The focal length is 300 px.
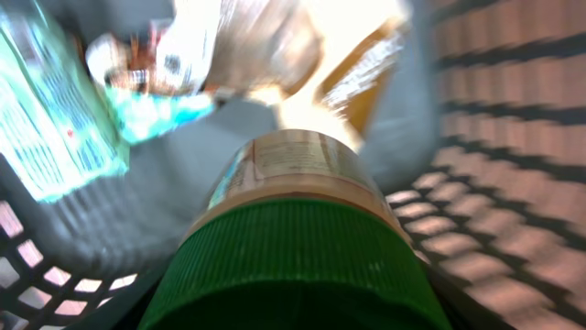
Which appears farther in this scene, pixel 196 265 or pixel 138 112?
pixel 138 112

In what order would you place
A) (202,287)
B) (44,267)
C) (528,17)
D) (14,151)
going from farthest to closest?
(44,267) → (14,151) → (528,17) → (202,287)

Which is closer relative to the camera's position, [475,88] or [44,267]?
[475,88]

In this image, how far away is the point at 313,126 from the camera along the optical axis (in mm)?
203

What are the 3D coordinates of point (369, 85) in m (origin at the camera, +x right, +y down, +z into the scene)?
(0.049, -0.052, 0.192)

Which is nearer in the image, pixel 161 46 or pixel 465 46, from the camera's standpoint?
pixel 161 46

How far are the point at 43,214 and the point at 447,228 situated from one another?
31.8 cm

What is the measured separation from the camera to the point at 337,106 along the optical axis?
0.196 metres

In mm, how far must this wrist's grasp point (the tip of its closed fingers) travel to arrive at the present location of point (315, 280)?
46

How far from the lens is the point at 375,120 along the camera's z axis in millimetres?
258

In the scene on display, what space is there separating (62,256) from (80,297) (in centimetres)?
4.4

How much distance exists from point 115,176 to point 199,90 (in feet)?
0.409

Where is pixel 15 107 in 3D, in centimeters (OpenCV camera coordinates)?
(-17.4, -3.6, 18.3)

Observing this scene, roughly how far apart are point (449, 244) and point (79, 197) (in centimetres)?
29.0

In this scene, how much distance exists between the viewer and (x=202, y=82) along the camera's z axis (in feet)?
0.574

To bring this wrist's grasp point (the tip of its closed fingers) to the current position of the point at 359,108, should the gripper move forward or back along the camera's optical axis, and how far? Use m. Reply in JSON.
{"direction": "forward", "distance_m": 0.104}

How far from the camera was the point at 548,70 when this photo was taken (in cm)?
15.8

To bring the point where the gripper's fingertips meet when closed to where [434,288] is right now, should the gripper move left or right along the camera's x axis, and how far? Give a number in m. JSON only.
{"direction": "right", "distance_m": 0.033}

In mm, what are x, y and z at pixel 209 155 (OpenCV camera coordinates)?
(-72, -9, 251)

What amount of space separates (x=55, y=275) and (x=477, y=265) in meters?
0.316

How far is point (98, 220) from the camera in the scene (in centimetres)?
25.6

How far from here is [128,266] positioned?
270 mm

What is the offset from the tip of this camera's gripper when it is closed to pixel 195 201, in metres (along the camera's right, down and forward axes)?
(-0.086, -0.003, 0.165)

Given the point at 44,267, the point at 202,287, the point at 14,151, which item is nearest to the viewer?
the point at 202,287

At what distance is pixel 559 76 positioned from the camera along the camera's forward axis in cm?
15.3

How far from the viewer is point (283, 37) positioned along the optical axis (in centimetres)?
18.6

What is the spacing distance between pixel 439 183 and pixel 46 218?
12.96 inches
